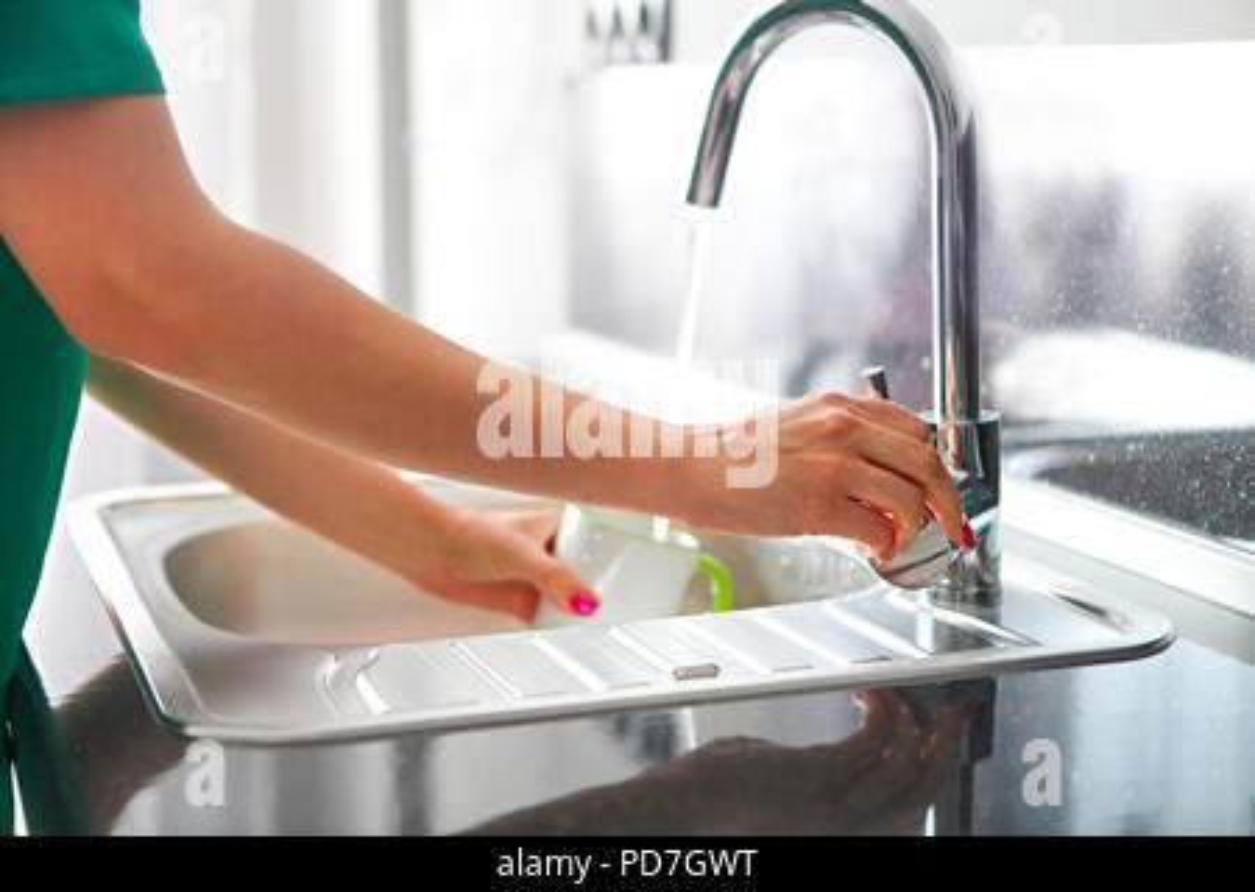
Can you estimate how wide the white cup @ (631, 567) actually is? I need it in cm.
roughly 7 cm
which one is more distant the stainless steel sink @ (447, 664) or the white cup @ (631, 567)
the white cup
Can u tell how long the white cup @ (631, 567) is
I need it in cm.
roughly 12 cm
